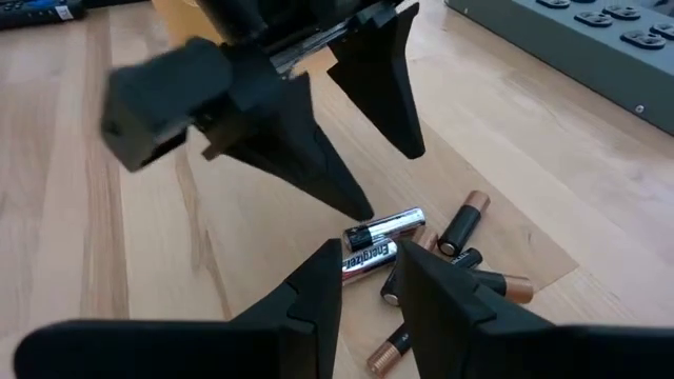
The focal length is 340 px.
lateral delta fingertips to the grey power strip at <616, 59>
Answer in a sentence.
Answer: The TCP must translate sideways to align with the grey power strip at <616, 59>, by 9.0 in to the right.
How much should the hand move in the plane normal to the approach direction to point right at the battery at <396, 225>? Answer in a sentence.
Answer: Move the gripper 0.9 in to the right and 1.3 in down.
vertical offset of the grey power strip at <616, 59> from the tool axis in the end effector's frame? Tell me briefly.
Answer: Shift 2.4 in up.
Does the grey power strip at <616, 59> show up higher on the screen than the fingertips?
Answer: Yes.
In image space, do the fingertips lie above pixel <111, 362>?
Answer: Yes.
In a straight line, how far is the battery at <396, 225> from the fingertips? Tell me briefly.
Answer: The battery at <396, 225> lies roughly 3.6 in from the fingertips.
